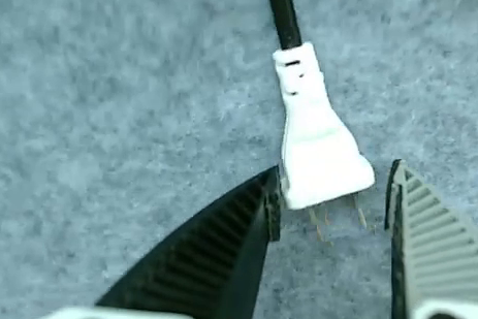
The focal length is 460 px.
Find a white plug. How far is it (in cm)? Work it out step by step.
Pixel: (325, 168)
Endpoints: (287, 50), (333, 199)
Size in pixels = √((333 − 287)² + (199 − 50)²) = 156 px
True size ≈ 3.9 cm
Distance = focal length × true size ÷ size in pixels = 460 × 3.9 ÷ 156 = 11.5 cm
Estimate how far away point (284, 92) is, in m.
0.117
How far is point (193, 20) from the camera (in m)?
0.112
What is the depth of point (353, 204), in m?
0.135
